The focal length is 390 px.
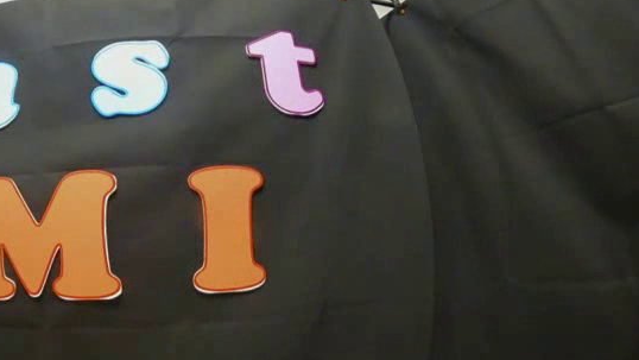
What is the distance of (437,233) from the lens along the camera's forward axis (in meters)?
1.02

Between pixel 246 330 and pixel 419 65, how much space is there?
38.90 inches

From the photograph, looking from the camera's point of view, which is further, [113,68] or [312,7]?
[312,7]

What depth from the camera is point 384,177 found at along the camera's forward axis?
99.8 centimetres

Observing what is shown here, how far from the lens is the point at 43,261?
2.009 feet

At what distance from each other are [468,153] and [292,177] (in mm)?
504

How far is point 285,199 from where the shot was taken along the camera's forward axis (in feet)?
2.85

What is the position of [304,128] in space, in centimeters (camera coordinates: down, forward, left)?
(-14.2, 94.2, 3.1)

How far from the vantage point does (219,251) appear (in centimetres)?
77.6

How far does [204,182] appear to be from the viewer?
2.638ft

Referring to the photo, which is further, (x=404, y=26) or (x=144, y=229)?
(x=404, y=26)

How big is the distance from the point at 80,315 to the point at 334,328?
579 mm

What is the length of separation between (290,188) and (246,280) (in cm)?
25.9

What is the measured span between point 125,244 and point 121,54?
1.778 feet

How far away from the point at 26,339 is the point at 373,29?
137.4 cm

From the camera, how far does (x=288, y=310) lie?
804 mm

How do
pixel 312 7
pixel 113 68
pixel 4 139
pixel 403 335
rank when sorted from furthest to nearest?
pixel 312 7 > pixel 403 335 > pixel 113 68 > pixel 4 139

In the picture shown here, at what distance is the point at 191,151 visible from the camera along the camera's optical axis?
2.666ft

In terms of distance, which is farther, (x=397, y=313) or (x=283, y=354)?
(x=397, y=313)

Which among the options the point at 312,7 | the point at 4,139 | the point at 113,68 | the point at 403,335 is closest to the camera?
the point at 4,139

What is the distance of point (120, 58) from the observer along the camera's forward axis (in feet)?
2.66

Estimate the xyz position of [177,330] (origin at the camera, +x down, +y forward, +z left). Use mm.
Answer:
(358, 695, 282)

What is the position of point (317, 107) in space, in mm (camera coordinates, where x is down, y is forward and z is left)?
(-211, 979, -5)
